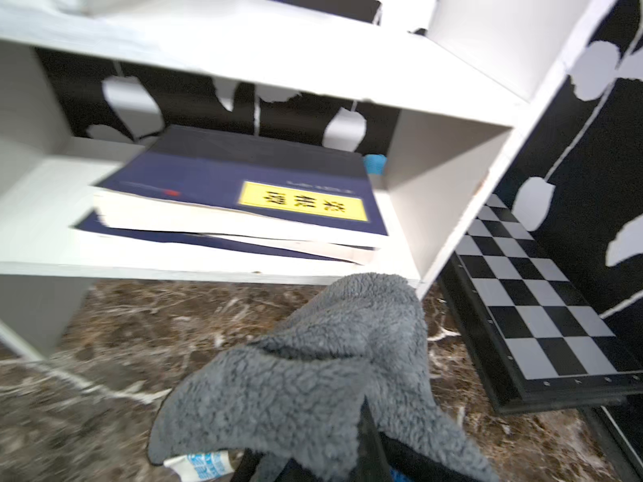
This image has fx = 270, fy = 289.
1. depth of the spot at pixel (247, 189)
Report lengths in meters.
0.202
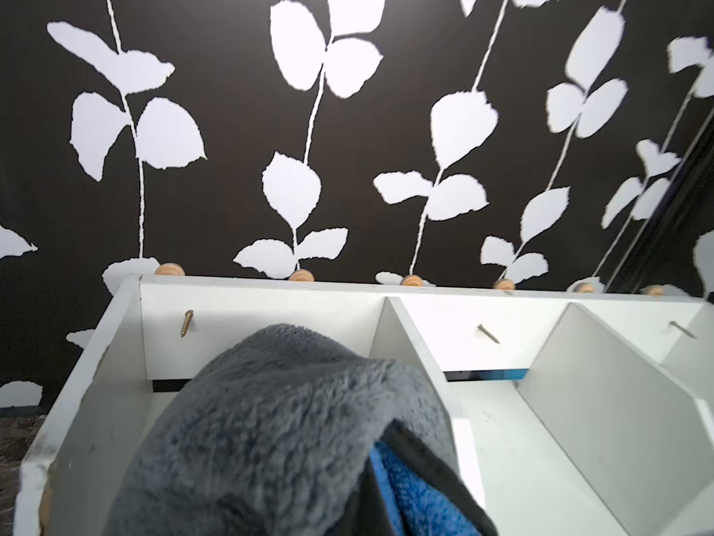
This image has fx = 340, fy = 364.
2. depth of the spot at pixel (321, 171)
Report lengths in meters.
0.454
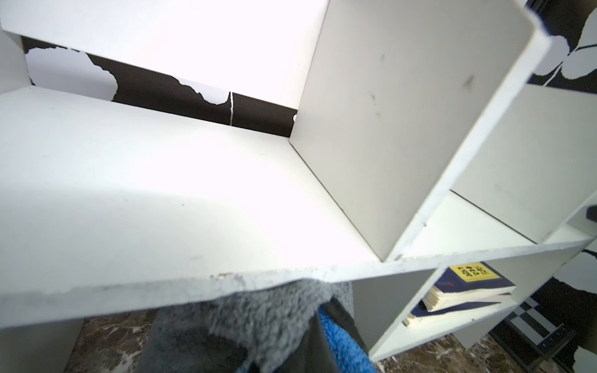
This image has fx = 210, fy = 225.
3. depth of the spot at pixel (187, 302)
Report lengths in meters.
0.066
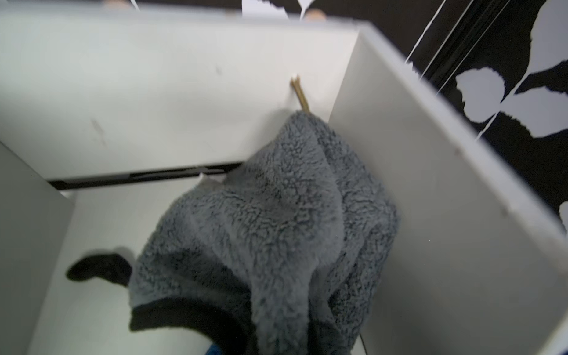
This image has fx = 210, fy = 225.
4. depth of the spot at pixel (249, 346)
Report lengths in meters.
0.061
